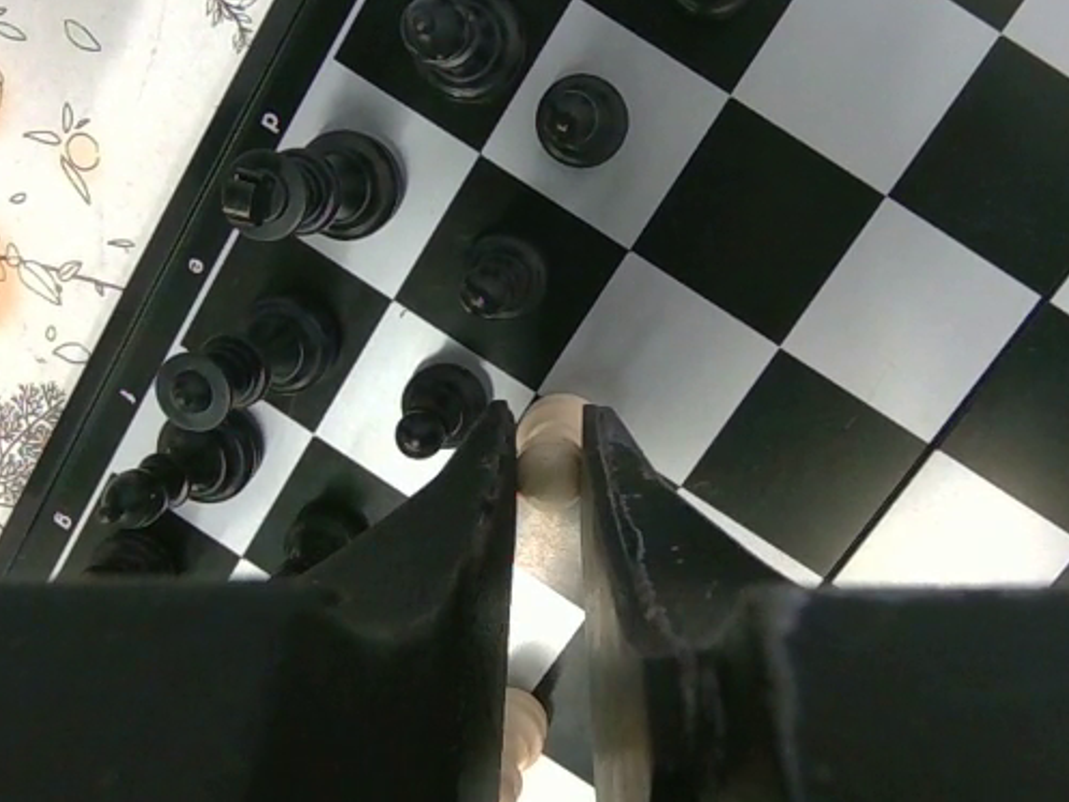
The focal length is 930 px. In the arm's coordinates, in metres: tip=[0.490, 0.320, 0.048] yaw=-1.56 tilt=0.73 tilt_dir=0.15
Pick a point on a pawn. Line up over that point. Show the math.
Pawn: pixel (444, 394)
Where the gripper would land: (569, 388)
Gap right in the picture ≈ -0.023 m
Gap up in the picture ≈ -0.001 m
Picture right, in the arm's axes = (cos(yaw), sin(yaw)) = (cos(-1.56), sin(-1.56)) = (0.011, -1.000)
Picture up, in the arm's axes = (-sin(yaw), cos(yaw)) = (1.000, 0.011)
Move = gap right × picture right + gap up × picture up = -0.023 × (0.011, -1.000) + (-0.001) × (1.000, 0.011) = (-0.001, 0.023) m
Target = tip + move = (0.490, 0.320) + (-0.001, 0.023) = (0.489, 0.343) m
Distance to move = √((-0.001)² + 0.023²) = 0.023 m
Lined up before moving (within 0.02 m)? 0.023 ≥ 0.02, so no
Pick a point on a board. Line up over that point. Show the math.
Board: pixel (1001, 306)
Where the gripper would land: (569, 388)
Gap right in the picture ≈ 0.074 m
Gap up in the picture ≈ 0.016 m
Picture right, in the arm's axes = (cos(yaw), sin(yaw)) = (cos(-1.56), sin(-1.56)) = (0.011, -1.000)
Picture up, in the arm's axes = (-sin(yaw), cos(yaw)) = (1.000, 0.011)
Move = gap right × picture right + gap up × picture up = 0.074 × (0.011, -1.000) + 0.016 × (1.000, 0.011) = (0.017, -0.074) m
Target = tip + move = (0.490, 0.320) + (0.017, -0.074) = (0.507, 0.246) m
Distance to move = √(0.017² + (-0.074)²) = 0.076 m
Lined up before moving (within 0.02 m)? 0.076 ≥ 0.02, so no
